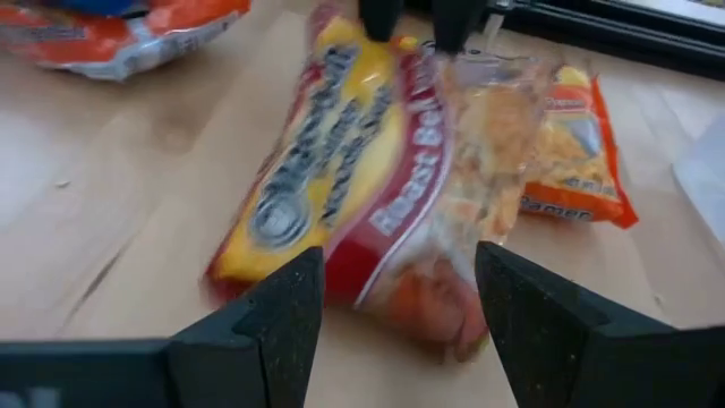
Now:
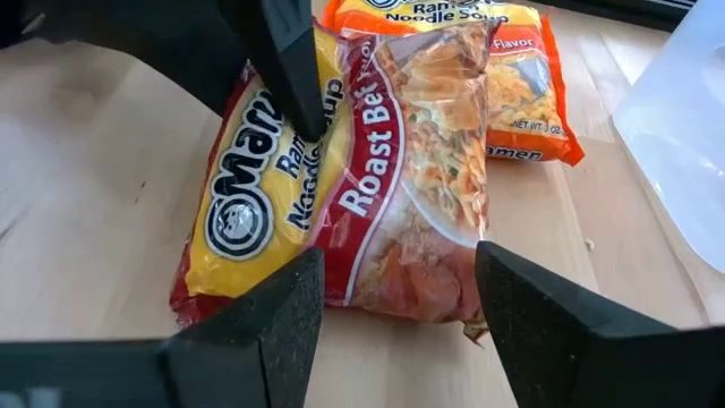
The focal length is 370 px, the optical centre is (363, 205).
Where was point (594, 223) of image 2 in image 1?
[662, 278]
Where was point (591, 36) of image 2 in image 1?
[647, 87]
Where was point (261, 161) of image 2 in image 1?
moved
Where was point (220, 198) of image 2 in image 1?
moved
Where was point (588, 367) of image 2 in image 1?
on the gripper
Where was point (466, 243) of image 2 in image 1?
hidden
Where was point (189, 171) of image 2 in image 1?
hidden
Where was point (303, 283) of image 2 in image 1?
on the gripper
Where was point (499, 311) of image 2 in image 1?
on the gripper
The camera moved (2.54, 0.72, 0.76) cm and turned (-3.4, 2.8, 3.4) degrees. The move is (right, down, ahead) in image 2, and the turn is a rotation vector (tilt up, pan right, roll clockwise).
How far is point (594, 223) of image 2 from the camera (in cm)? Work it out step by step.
Same point in image 1: (662, 278)
Lens distortion: small
Without the rotation = (662, 278) rotated by (3.4, -2.8, -3.4) degrees = (634, 237)
Shift in x = 634 - 594 = 40 px
Pixels from centre = 634 - 363 = 271 px
Depth = (focal length * move right - pixels from centre * move ahead) / shift = (370 * 2.54 - 271 * 0.76) / 40 = (939.8 - 205.96) / 40 = 733.84 / 40 = 18.3 cm
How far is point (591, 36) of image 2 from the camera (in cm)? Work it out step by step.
Same point in image 1: (647, 87)
Lens distortion: small
Without the rotation = (647, 87) rotated by (3.4, -2.8, -3.4) degrees = (617, 51)
Shift in x = 617 - 591 = 26 px
Pixels from centre = 617 - 363 = 254 px
Depth = (focal length * move right - pixels from centre * move ahead) / shift = (370 * 2.54 - 254 * 0.76) / 26 = (939.8 - 193.04) / 26 = 746.76 / 26 = 28.7 cm
